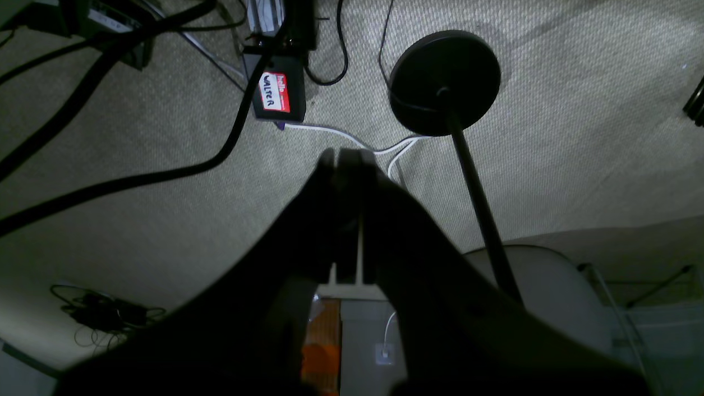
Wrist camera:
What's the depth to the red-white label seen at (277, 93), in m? About 0.52 metres.
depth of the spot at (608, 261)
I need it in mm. About 1176 millimetres.
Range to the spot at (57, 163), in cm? About 77 centimetres.
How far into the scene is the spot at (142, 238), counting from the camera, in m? About 1.05 metres.
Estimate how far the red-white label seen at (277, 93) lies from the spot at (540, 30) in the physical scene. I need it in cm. About 47 centimetres.
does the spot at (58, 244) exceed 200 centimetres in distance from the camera No.
